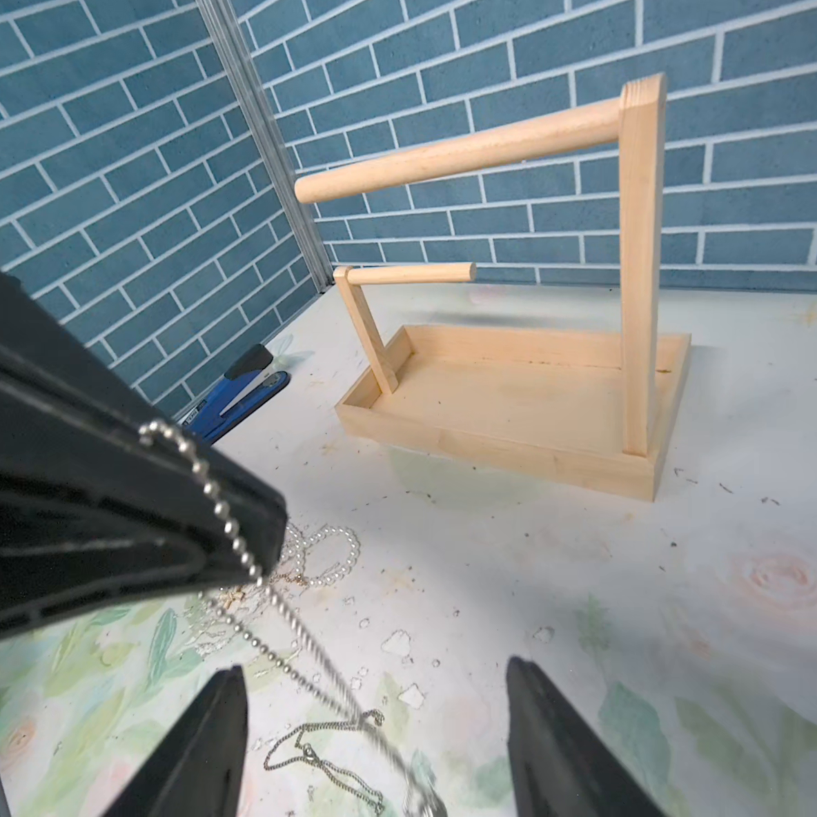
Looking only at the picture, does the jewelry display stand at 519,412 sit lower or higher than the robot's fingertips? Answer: Higher.
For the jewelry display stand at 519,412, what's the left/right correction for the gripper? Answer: Right by 15.1 cm.
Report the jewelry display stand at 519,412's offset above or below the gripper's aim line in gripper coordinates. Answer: Down by 11.2 cm.
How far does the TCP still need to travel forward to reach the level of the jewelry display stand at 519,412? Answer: 35.1 cm.
